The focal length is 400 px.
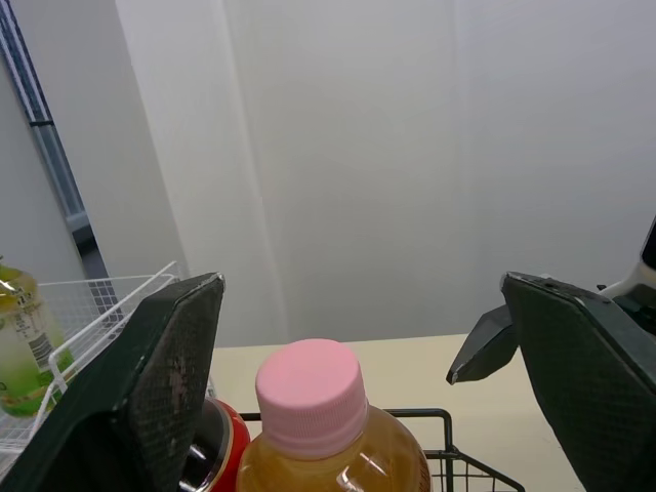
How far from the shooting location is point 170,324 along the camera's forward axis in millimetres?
69

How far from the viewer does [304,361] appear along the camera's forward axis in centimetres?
11.4

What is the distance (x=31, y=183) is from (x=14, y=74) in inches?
8.34

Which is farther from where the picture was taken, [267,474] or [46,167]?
[46,167]

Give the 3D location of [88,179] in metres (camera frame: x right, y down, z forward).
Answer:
(-0.492, -0.135, 0.806)

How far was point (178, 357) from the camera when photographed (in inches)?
2.76

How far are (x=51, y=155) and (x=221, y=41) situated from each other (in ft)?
1.480

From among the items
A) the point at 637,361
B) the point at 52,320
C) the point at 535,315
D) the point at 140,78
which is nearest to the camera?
the point at 637,361

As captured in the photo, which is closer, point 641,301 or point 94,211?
point 641,301

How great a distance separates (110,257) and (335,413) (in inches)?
34.97

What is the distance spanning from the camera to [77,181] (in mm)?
812

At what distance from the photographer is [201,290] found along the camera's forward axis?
84mm

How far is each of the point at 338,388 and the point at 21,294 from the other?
0.355 metres

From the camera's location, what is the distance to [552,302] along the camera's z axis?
0.079 metres

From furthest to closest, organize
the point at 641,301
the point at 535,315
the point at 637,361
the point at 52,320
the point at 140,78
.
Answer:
1. the point at 140,78
2. the point at 52,320
3. the point at 641,301
4. the point at 535,315
5. the point at 637,361

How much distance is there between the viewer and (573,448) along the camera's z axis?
0.242 ft

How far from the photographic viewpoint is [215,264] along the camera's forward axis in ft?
2.963

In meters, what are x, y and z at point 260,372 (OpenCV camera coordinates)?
(-0.020, 0.035, 0.113)

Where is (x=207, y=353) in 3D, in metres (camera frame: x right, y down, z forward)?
(-0.026, 0.023, 0.085)

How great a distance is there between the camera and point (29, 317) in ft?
1.120

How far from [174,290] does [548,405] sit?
8.0 cm

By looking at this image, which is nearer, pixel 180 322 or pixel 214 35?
pixel 180 322

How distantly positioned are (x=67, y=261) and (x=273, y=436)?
0.898m
